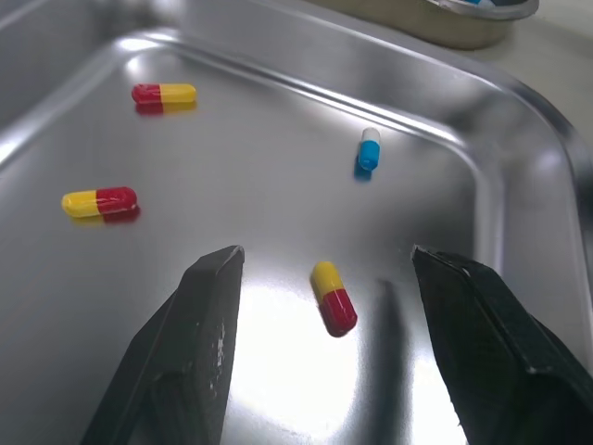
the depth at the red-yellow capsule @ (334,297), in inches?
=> 4.0 in
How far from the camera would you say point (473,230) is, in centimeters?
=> 13.0 cm
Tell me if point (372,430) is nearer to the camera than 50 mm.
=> no
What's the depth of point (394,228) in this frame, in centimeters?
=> 12.5 cm
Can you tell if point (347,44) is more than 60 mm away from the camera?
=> yes
